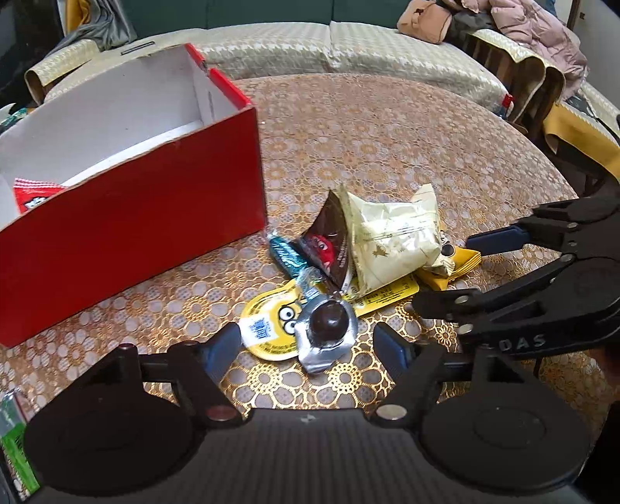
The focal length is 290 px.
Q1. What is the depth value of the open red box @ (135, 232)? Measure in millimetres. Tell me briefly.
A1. Roughly 152mm from the viewpoint.

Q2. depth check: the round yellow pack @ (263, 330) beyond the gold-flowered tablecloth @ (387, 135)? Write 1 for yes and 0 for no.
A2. 0

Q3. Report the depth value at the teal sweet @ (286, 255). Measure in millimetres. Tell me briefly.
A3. The camera is 193mm from the teal sweet @ (286, 255).

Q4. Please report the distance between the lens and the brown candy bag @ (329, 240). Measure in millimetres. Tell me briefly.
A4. I'd say 176mm.

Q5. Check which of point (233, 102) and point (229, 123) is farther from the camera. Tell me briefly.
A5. Point (233, 102) lies farther out.

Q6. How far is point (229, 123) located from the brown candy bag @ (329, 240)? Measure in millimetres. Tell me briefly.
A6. About 89mm.

